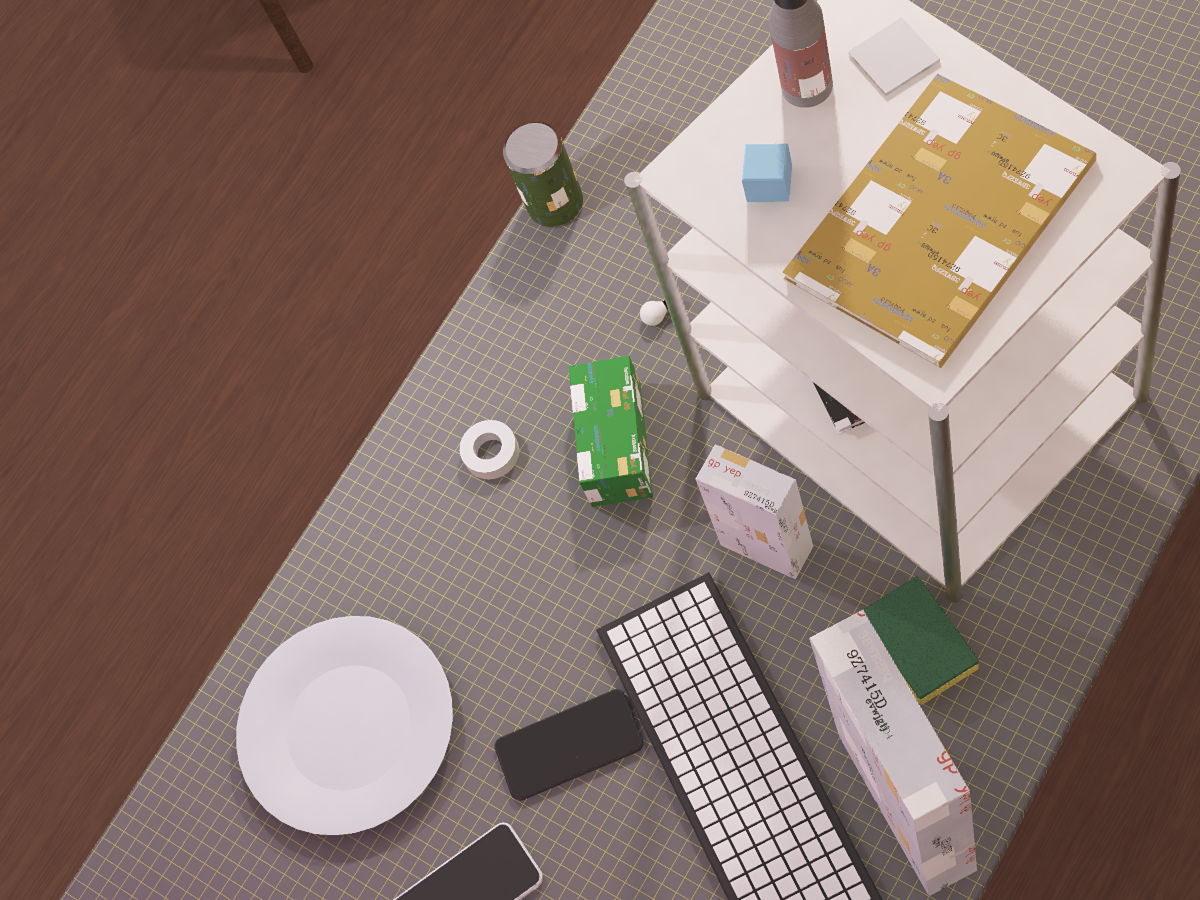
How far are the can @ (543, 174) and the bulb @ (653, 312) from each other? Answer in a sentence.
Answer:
Measured point to point, the can @ (543, 174) and the bulb @ (653, 312) are 0.19 m apart.
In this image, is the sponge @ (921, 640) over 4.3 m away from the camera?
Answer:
no
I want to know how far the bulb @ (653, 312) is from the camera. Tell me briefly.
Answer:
The bulb @ (653, 312) lies at roughly 2.08 m from the camera.
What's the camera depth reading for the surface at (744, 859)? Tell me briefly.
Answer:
The scene depth at the surface at (744, 859) is 1.83 m.
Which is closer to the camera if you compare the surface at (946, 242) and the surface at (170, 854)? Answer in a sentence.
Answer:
In the depth comparison of the surface at (946, 242) and the surface at (170, 854), the closer one is the surface at (946, 242).
